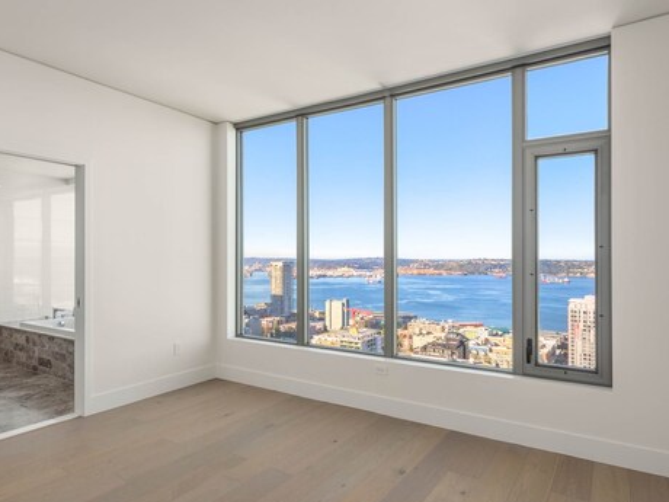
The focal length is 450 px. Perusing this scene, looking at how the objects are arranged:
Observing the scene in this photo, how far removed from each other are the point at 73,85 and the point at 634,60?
4.01 metres

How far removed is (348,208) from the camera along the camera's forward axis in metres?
4.25

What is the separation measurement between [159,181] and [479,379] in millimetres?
3338

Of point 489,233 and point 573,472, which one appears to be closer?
point 573,472

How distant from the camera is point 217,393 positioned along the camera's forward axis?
13.9 ft

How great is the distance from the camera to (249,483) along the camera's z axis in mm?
2557

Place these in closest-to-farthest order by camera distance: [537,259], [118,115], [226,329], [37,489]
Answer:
[37,489], [537,259], [118,115], [226,329]

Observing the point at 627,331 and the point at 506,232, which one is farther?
the point at 506,232

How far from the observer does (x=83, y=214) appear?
12.1 feet

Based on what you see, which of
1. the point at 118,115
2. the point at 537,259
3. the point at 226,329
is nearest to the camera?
the point at 537,259

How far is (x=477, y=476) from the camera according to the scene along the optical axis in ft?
8.81

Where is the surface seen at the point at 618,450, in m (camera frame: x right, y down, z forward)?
(1.76, 1.24, 2.82)

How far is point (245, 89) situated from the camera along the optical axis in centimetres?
391

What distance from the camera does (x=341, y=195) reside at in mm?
4295

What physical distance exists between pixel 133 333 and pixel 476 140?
134 inches

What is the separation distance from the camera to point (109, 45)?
3107 mm

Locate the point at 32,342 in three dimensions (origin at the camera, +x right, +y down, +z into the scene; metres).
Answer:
(-3.58, 1.09, 5.20)

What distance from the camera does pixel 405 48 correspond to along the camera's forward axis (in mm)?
3178

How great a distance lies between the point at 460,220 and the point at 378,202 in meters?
0.75

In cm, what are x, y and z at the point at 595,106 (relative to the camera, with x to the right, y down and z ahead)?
(175, -96, 312)

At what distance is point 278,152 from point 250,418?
265 cm

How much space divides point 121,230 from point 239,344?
162 cm
